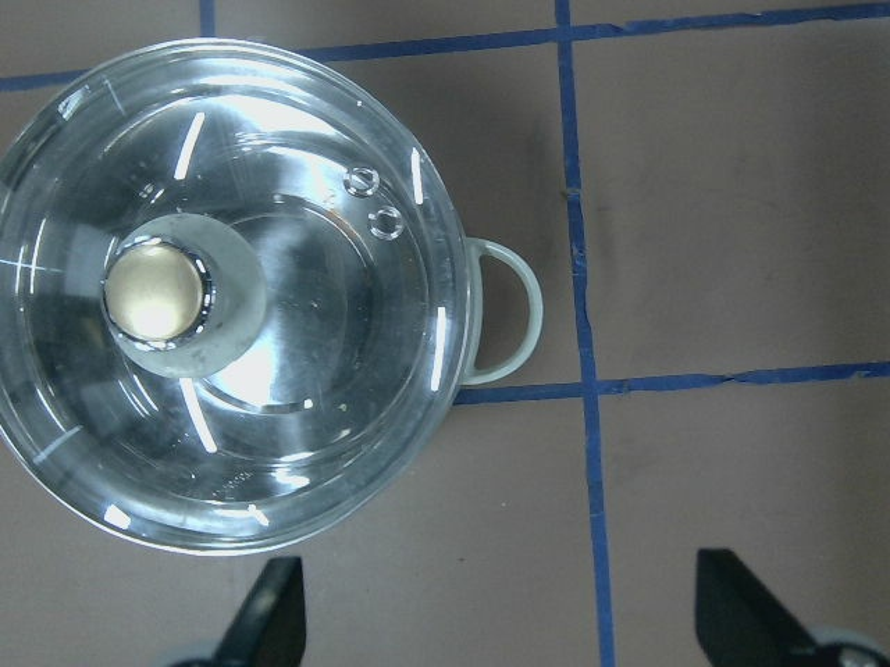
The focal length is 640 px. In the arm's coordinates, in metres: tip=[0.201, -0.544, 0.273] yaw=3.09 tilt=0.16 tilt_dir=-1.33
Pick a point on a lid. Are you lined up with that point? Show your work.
Lid: at (232, 264)
Where the gripper would land: (487, 444)
Error right in the image ~ -0.105 m
Error up in the image ~ 0.095 m
Image right, in the arm's axes = (cos(yaw), sin(yaw)) = (cos(3.09), sin(3.09)) = (-0.999, 0.052)
Image up, in the arm's axes = (-sin(yaw), cos(yaw)) = (-0.052, -0.999)
Move = error right * image right + error up * image up = -0.105 * (-0.999, 0.052) + 0.095 * (-0.052, -0.999) = (0.100, -0.100) m
Target = tip + move = (0.201, -0.544) + (0.100, -0.100) = (0.301, -0.644) m
Length of the move = sqrt(0.100**2 + (-0.100)**2) = 0.141 m
Lined up (within 0.02 m)? 0.141 >= 0.02, so no
